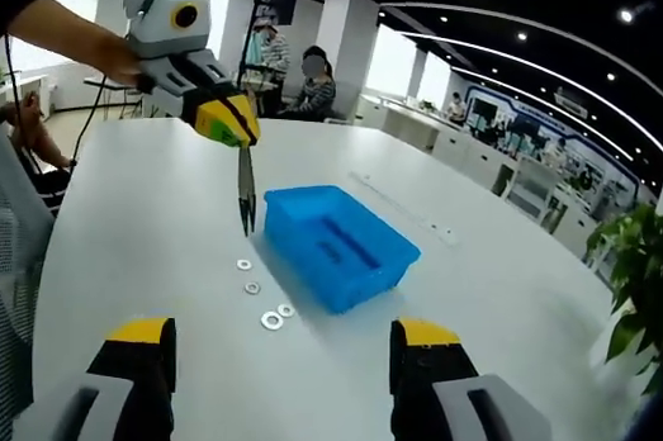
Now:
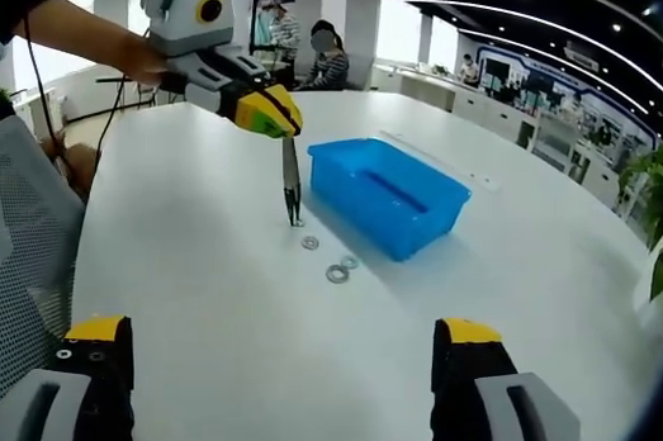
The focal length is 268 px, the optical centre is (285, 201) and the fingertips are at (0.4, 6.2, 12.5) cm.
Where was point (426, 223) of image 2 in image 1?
[365, 282]
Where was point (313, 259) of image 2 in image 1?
[252, 303]
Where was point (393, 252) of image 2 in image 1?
[331, 305]
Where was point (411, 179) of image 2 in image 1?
[365, 231]
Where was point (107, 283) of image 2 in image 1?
[68, 298]
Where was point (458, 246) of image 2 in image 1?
[402, 301]
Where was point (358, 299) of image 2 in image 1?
[290, 349]
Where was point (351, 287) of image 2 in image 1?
[285, 336]
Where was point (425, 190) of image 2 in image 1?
[376, 245]
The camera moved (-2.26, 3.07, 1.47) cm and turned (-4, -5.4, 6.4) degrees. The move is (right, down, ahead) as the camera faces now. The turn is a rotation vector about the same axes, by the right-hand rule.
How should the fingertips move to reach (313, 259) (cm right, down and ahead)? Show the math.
Match in image 1: (252, 303)
Lens distortion: too large to triangulate
Depth by eye ≈ 23.3 cm
Right of the camera = (x − centre x) × depth / focal length = (313 − 285) × 23.3 / 268 = 2.4 cm
Down from the camera = (y − centre y) × depth / focal length = (259 − 201) × 23.3 / 268 = 5.0 cm
Offset = (right, down, depth) − fingertips = (2.4, 5.0, 23.3) − (0.4, 6.2, 12.5) = (2.0, -1.2, 10.8) cm
Between the fingers? no
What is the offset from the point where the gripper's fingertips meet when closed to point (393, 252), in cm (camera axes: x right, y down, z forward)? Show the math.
Match in image 1: (331, 305)
Lens distortion: too large to triangulate
Depth by eye ≈ 23.1 cm
Right of the camera ≈ 10.0 cm
Down from the camera ≈ 4.7 cm
Offset = (right, down, depth) − fingertips = (10.0, 4.7, 23.1) − (0.4, 6.2, 12.5) = (9.6, -1.5, 10.6) cm
Between the fingers? no
